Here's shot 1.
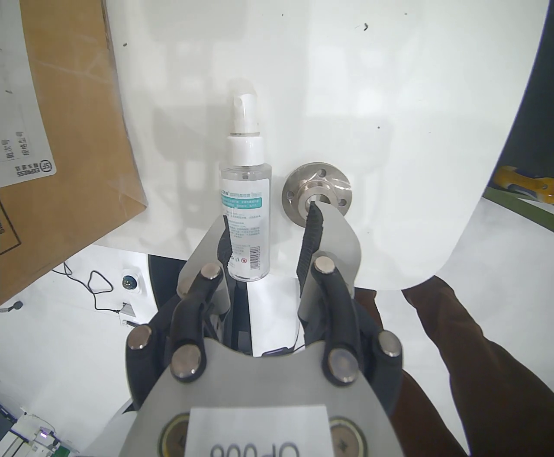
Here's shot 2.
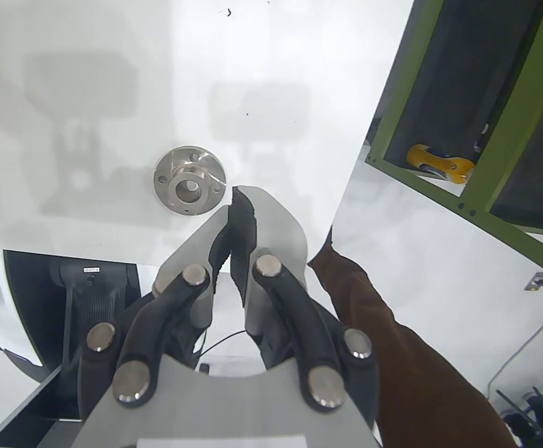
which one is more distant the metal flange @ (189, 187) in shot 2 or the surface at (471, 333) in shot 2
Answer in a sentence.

Of the metal flange @ (189, 187) in shot 2 and the surface at (471, 333) in shot 2, the more distant from the viewpoint is the surface at (471, 333) in shot 2.

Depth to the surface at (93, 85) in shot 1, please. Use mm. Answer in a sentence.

Measured from the camera, the surface at (93, 85) in shot 1 is 137 millimeters away.

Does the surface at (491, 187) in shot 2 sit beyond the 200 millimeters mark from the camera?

Yes

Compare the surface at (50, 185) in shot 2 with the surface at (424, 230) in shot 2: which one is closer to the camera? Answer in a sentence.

Between the surface at (50, 185) in shot 2 and the surface at (424, 230) in shot 2, the one closer to the camera is the surface at (50, 185) in shot 2.

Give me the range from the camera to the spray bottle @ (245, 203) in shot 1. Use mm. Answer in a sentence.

The camera depth at the spray bottle @ (245, 203) in shot 1 is 145 millimeters.

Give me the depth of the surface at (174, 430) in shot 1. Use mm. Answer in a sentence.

The picture puts the surface at (174, 430) in shot 1 at a depth of 48 millimeters.

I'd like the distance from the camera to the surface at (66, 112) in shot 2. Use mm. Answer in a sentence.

The surface at (66, 112) in shot 2 lies at roughly 156 millimeters from the camera.

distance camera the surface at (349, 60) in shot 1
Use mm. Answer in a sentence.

The camera is separated from the surface at (349, 60) in shot 1 by 130 millimeters.

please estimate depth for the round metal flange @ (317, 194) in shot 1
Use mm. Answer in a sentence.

The z-distance from the camera to the round metal flange @ (317, 194) in shot 1 is 155 millimeters.

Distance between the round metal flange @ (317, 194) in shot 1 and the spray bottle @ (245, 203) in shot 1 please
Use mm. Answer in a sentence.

The direct distance between the round metal flange @ (317, 194) in shot 1 and the spray bottle @ (245, 203) in shot 1 works out to 54 millimeters.

